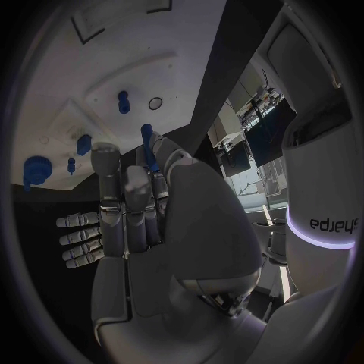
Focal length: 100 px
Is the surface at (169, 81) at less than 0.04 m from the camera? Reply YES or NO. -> NO
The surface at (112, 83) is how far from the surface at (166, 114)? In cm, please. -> Just about 11.1 cm.
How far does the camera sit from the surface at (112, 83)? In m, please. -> Roughly 0.076 m from the viewpoint.
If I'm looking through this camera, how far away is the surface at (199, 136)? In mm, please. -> It's about 383 mm away.
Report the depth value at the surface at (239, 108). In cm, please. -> Estimated at 83.3 cm.
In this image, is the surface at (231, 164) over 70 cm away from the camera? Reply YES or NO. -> YES
